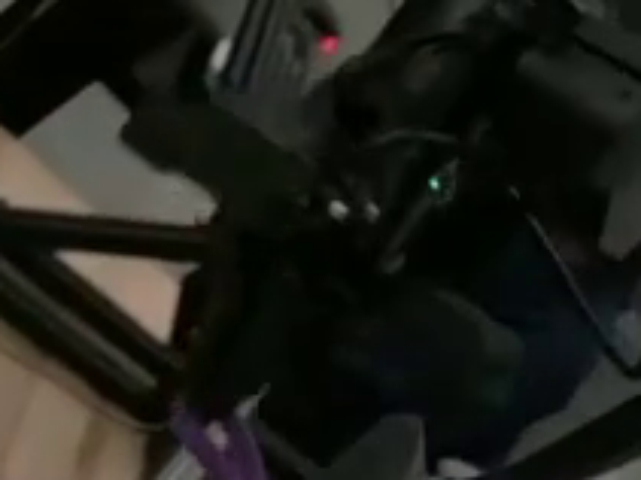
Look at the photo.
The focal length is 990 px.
Let me know the depth of pixel (107, 317). Report lengths in centimetres. Roughly is fine.
Answer: Approximately 78 cm.
closest to cam between pixel (68, 150) and pixel (499, 189)?
Answer: Pixel (499, 189).
Next: depth of pixel (132, 353) minus depth of pixel (533, 274). Report lengths in centimetres. Roughly is fine.
Answer: Approximately 41 cm.
What is the distance between the camera and pixel (159, 442)? Report lengths in centimetres. Roughly is fine.
Answer: Approximately 78 cm.
